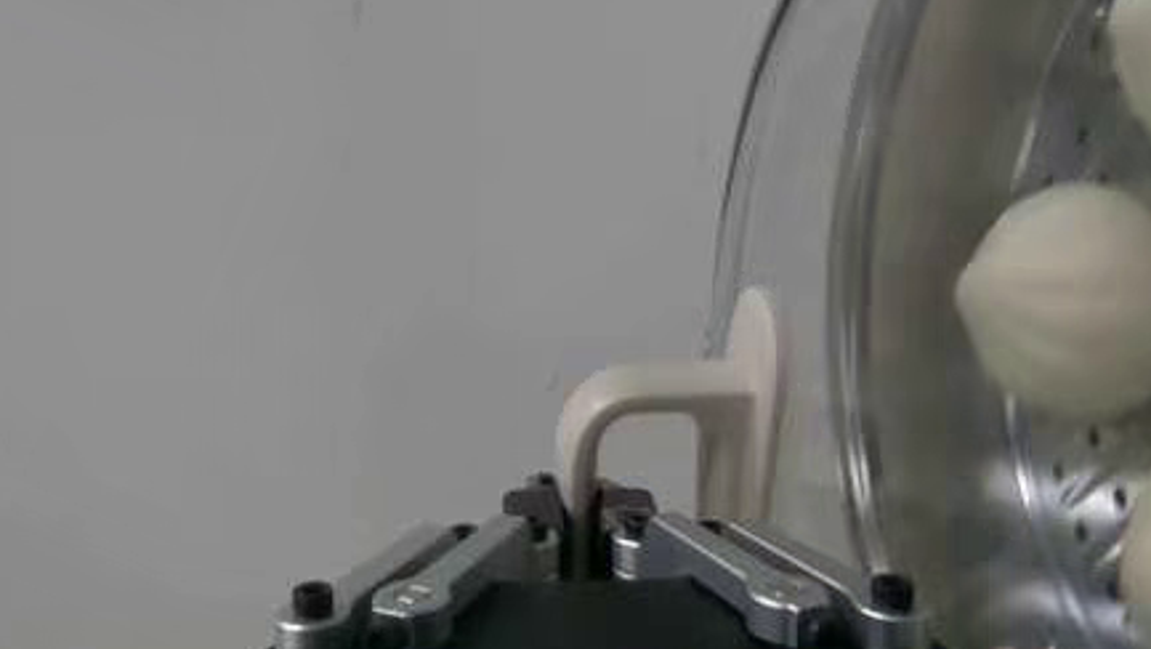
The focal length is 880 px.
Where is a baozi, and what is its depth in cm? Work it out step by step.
Position in the image: (1072, 296)
Edge pixels: (1016, 396), (1143, 205)
Apparent size = √((1143 − 1016)² + (396 − 205)²) = 229 px
Actual size ≈ 7.0 cm
Depth = focal length × actual size ÷ apparent size = 880 × 7.0 ÷ 229 = 26.9 cm
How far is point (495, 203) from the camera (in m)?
0.55
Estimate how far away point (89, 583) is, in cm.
56.5
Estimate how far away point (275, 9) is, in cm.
54.6
